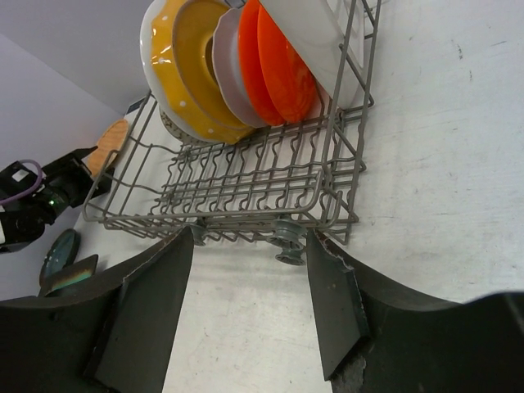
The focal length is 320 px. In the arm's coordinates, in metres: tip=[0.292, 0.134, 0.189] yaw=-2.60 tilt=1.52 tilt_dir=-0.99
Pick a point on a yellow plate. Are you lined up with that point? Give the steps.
Yellow plate: at (181, 101)
Where the gripper would land, going straight down: (382, 320)
Gap right in the image: about -0.130 m
Gap up in the image: about 0.231 m
Image right, in the arm's axes = (cos(yaw), sin(yaw)) = (cos(-2.60), sin(-2.60)) = (-0.857, -0.516)
Image up, in the arm's axes = (-sin(yaw), cos(yaw)) = (0.516, -0.857)
Move = gap right * image right + gap up * image up = -0.130 * (-0.857, -0.516) + 0.231 * (0.516, -0.857) = (0.231, -0.131) m
Target = tip + move = (0.292, 0.134) + (0.231, -0.131) = (0.523, 0.003) m
Length of the move = sqrt(0.231^2 + (-0.131)^2) = 0.266 m
Lined up (within 0.02 m)? 0.266 >= 0.02, so no
